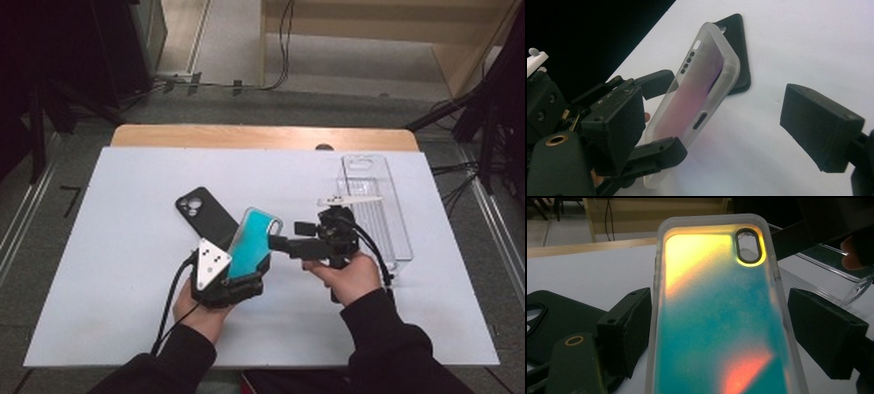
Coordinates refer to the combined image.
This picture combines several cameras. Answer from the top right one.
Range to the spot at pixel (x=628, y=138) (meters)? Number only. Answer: 0.079
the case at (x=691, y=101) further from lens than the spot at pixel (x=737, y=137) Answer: no
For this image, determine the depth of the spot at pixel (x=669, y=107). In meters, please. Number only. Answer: 0.189
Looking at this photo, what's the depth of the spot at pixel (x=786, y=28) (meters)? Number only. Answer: 0.260
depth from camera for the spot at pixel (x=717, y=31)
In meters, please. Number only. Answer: 0.140
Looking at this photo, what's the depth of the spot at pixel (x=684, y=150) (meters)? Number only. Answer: 0.126
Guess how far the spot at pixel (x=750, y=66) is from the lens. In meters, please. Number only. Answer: 0.258
